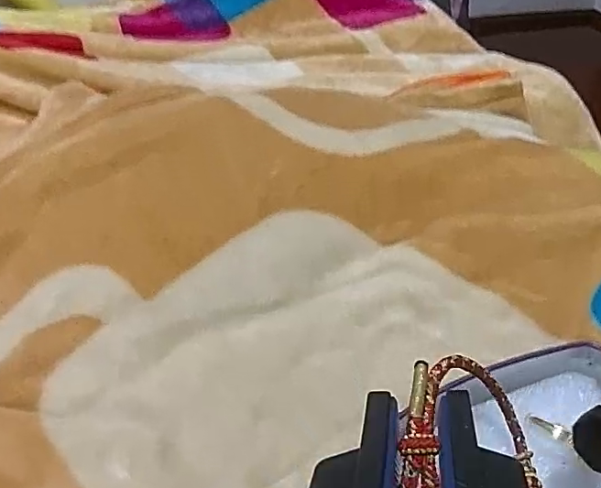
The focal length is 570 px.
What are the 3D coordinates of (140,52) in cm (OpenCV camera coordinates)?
(-17.2, -19.5, 54.7)

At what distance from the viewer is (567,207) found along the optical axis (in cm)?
25.9

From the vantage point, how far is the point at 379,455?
3.67 inches

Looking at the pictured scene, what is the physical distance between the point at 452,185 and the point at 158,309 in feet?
0.51

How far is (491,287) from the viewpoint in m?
0.23

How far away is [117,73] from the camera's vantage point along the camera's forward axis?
467 millimetres

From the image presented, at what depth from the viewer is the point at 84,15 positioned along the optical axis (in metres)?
0.61

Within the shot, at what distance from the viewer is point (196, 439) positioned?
186 mm

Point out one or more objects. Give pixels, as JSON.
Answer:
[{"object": "red-gold braided cord bracelet", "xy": [493, 402]}]

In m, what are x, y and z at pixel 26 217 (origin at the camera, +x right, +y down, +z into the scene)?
(-0.131, -0.013, 0.244)

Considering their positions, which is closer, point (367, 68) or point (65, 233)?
point (65, 233)

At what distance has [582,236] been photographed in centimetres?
24.5

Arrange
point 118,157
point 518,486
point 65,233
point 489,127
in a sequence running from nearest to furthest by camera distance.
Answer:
point 518,486
point 65,233
point 118,157
point 489,127

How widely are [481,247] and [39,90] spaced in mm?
382

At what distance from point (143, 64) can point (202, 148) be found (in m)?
0.29

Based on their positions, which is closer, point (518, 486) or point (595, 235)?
point (518, 486)

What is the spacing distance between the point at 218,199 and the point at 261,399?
0.10m

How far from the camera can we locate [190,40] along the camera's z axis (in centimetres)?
58.6
